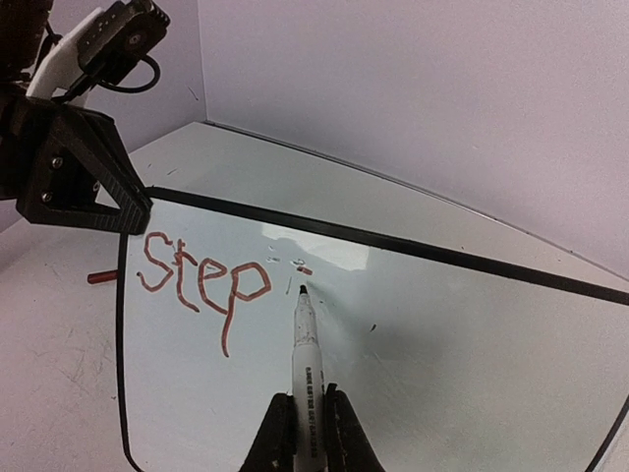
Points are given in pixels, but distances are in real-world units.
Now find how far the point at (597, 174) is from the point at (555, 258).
5.7 in
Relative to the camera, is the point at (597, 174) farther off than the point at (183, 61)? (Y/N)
N
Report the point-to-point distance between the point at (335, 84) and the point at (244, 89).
9.0 in
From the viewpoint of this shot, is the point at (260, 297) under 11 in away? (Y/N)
Y
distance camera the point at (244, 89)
26.8 in
